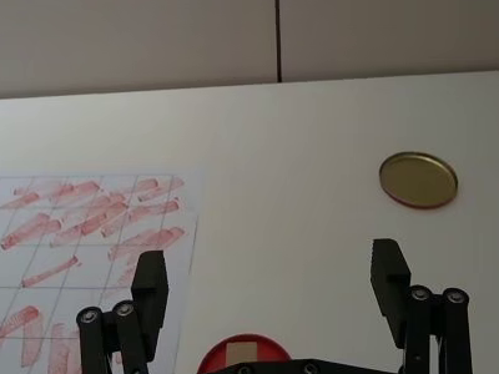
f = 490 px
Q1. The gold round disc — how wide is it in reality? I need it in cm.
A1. 7 centimetres

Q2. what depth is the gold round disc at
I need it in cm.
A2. 43 centimetres

